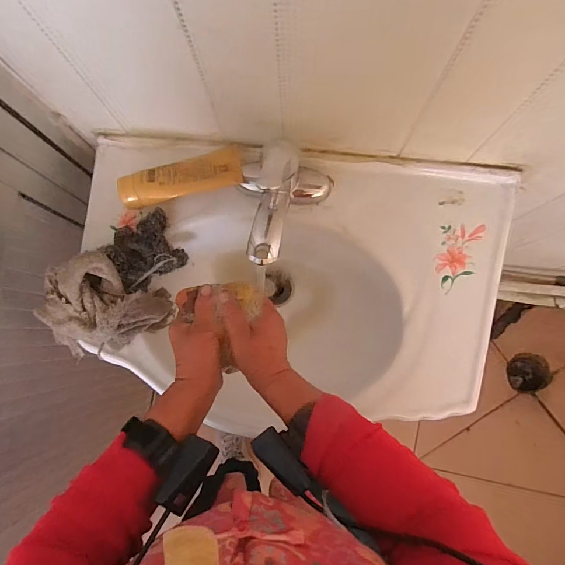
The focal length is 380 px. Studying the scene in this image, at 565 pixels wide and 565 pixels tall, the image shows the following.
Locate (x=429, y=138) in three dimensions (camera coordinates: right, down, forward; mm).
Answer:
(177, -173, 526)

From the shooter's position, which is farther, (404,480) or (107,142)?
(107,142)

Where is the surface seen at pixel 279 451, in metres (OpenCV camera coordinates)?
(-0.005, 0.173, 0.368)

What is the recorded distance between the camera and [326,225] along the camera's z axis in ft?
1.877

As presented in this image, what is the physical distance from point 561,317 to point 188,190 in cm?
134.4

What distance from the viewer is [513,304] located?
3.989 feet

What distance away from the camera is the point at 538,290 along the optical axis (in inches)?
41.56

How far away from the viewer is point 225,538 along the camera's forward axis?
0.255m

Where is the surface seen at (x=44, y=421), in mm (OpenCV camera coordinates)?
(-432, 252, 611)

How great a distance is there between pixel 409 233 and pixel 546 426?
1041 millimetres

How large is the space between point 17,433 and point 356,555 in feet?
1.886

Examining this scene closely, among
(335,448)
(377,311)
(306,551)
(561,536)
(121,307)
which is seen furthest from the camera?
(561,536)

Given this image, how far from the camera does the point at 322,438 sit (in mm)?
352

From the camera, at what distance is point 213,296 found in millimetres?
424

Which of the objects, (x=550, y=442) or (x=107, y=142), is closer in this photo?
(x=107, y=142)

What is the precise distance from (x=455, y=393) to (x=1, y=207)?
65.6cm

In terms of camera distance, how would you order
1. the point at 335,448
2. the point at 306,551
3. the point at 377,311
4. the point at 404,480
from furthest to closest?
the point at 377,311
the point at 335,448
the point at 404,480
the point at 306,551

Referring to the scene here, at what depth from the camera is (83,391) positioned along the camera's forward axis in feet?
2.322

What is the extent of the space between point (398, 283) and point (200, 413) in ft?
1.076

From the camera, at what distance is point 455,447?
4.227ft

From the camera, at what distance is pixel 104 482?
30.7 centimetres

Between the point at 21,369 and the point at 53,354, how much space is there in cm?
7.4

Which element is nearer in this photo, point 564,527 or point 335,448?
point 335,448
